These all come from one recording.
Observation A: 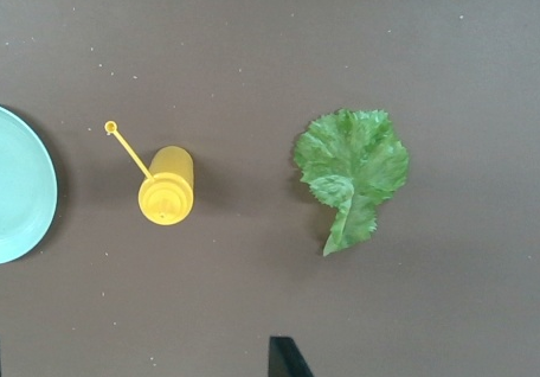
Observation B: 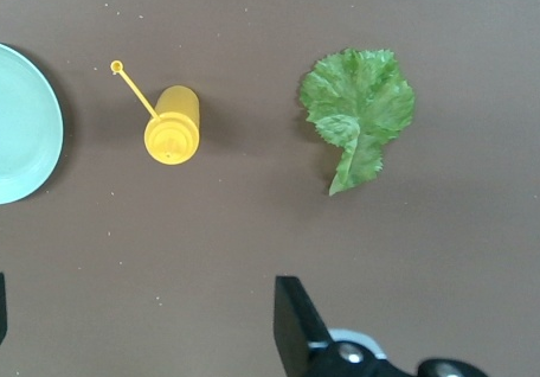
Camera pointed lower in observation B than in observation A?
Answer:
yes
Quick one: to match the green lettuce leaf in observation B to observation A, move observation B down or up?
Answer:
down
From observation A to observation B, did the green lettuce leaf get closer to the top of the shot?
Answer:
yes
